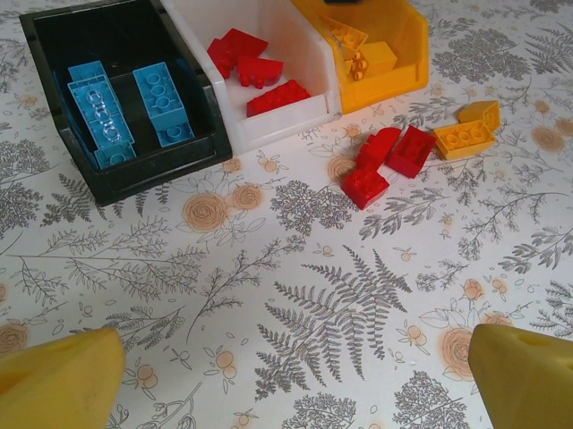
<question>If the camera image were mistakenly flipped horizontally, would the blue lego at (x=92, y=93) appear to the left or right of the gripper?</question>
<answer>Right.</answer>
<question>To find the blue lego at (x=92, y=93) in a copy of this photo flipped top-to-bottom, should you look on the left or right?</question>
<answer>Left.</answer>
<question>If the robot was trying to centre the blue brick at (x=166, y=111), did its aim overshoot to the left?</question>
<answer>No.</answer>
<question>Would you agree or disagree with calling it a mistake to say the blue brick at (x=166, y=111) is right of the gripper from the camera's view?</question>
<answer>Agree.</answer>
